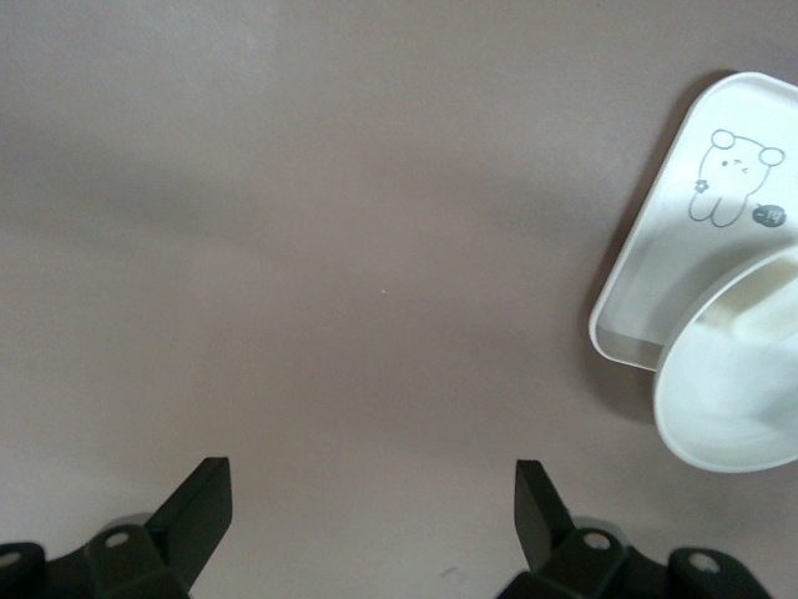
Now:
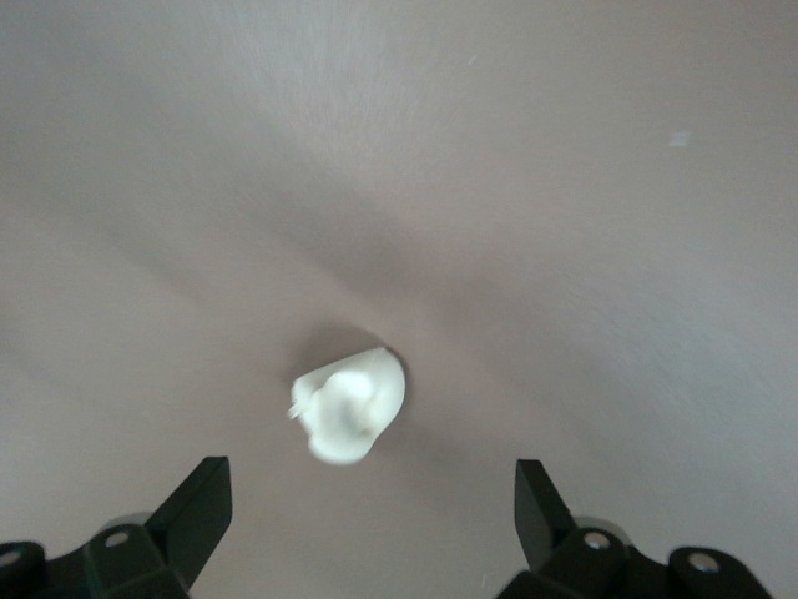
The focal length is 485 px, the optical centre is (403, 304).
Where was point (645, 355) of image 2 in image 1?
[418, 55]
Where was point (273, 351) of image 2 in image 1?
[145, 164]
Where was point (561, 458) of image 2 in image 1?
[395, 167]
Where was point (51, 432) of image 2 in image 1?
[12, 303]
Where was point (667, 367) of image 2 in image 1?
[439, 59]
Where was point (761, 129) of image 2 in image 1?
out of view
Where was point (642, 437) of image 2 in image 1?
[446, 125]
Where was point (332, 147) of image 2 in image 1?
out of view
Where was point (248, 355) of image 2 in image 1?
[128, 175]
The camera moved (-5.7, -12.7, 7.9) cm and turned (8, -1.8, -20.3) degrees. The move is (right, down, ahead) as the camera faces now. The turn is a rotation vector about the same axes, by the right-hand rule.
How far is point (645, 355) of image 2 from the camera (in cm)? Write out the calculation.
Same point in image 1: (418, 55)
Lens distortion: small
Without the rotation = (418, 55) rotated by (-8, 1.8, 20.3) degrees = (501, 155)
Parallax in y = 155 - 355 = -200 px
Pixels from centre = 155 - 304 = -149 px
Depth = (focal length * move down - pixels from centre * move ahead) / parallax = (485 * (-12.7) - (-149) * 7.9) / (-200) = (-6159.5 - (-1177.1)) / (-200) = -4982.4 / (-200) = 24.9 cm
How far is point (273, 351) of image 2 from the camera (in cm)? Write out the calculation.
Same point in image 1: (145, 164)
Lens distortion: small
Without the rotation = (145, 164) rotated by (-8, 1.8, 20.3) degrees = (223, 162)
Parallax in y = 162 - 351 = -189 px
Pixels from centre = 162 - 304 = -142 px
Depth = (focal length * move down - pixels from centre * move ahead) / parallax = (485 * (-12.7) - (-142) * 7.9) / (-189) = (-6159.5 - (-1121.8)) / (-189) = -5037.7 / (-189) = 26.7 cm
